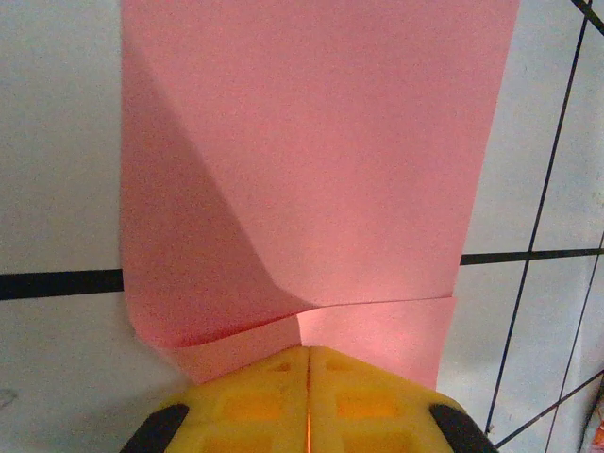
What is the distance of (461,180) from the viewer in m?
0.118

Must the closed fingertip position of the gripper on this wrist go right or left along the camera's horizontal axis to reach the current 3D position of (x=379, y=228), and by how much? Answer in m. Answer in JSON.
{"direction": "right", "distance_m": 0.020}

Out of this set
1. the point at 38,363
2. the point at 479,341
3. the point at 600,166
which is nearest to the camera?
the point at 38,363

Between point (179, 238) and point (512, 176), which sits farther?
point (512, 176)

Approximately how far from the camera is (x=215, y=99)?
6.7 centimetres

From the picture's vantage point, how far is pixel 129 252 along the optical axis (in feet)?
0.210

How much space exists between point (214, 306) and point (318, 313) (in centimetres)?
2.8

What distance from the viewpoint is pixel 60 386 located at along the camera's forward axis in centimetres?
6.2

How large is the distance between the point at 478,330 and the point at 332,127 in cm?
11.1

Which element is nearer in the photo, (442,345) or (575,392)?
(442,345)

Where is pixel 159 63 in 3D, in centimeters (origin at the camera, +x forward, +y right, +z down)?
(6.1, -2.3, -2.7)

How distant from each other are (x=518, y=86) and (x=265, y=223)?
0.354 ft

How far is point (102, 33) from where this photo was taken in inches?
2.17

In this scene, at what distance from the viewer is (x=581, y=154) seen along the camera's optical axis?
0.174 m

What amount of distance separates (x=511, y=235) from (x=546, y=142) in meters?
0.041

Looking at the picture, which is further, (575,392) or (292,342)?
(575,392)

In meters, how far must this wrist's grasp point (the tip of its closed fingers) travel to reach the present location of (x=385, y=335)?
0.029

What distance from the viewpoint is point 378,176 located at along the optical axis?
9.6cm

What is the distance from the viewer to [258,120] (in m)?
0.073

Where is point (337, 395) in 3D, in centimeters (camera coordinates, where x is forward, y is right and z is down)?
(6.8, 0.7, 3.1)

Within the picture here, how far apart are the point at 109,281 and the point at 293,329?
0.140 ft

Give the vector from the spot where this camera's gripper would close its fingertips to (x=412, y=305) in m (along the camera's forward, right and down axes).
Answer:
(0.022, 0.033, -0.010)

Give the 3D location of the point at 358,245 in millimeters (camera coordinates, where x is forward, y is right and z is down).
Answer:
(96, 15, 4)

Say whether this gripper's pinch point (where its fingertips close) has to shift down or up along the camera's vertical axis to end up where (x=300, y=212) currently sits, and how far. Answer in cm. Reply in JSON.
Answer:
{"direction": "up", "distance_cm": 3.8}

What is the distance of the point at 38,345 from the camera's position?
59 millimetres

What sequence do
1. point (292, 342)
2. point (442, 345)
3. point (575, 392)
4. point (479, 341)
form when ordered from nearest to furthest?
point (292, 342)
point (442, 345)
point (479, 341)
point (575, 392)

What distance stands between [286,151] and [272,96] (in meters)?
0.011
